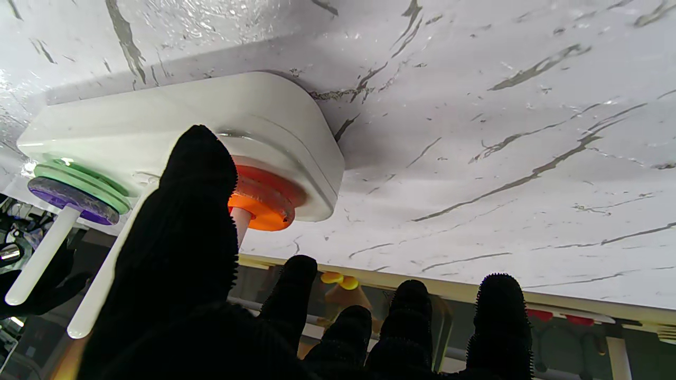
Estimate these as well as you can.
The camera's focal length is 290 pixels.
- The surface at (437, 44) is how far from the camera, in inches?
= 3.6
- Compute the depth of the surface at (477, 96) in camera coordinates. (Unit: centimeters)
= 10.6
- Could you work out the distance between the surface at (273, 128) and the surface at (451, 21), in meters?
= 0.067
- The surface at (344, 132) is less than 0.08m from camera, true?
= No
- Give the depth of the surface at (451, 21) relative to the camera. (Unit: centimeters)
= 8.5
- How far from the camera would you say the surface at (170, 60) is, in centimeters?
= 12.8
